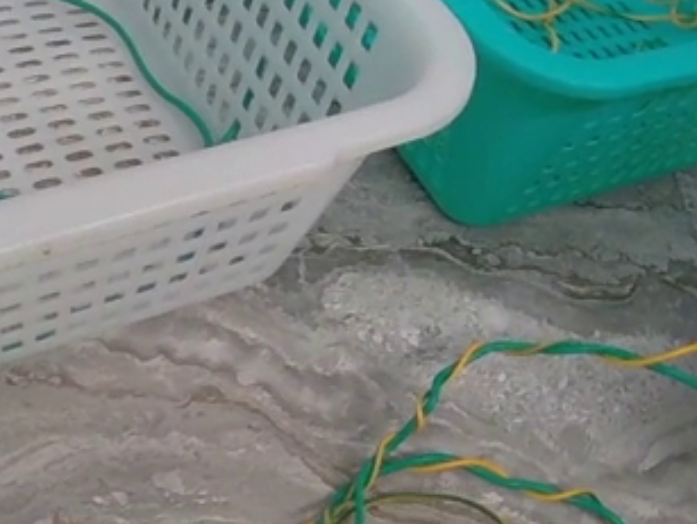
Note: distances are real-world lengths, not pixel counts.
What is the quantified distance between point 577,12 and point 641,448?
0.825 ft

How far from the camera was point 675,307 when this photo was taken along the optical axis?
0.357 meters

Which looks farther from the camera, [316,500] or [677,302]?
[677,302]

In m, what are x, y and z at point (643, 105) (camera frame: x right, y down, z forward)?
(0.097, -0.051, 0.308)

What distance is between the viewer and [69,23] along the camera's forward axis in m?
0.384

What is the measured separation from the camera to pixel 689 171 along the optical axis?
1.359ft

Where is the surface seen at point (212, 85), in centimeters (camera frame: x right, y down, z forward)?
(-5.3, -6.7, 34.8)

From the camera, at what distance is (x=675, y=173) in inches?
16.19

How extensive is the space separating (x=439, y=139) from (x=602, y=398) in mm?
110

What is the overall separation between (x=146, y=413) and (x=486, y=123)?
0.475 ft

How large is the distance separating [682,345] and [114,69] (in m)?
0.250

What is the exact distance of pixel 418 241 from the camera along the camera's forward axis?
0.352 metres

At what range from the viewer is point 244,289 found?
0.319 m

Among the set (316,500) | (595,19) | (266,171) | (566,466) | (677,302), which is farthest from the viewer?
(595,19)

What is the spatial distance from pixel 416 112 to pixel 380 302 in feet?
0.353

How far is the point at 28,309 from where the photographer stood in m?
0.239

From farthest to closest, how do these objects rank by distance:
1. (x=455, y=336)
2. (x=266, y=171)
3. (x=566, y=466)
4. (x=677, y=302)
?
(x=677, y=302)
(x=455, y=336)
(x=566, y=466)
(x=266, y=171)

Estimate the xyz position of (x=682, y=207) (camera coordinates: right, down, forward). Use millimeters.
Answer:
(142, -22, 397)

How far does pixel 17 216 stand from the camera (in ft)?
0.600

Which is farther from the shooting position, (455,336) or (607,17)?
(607,17)

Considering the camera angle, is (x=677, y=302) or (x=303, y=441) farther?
(x=677, y=302)

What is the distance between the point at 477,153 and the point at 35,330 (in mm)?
161

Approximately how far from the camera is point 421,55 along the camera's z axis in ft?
0.841
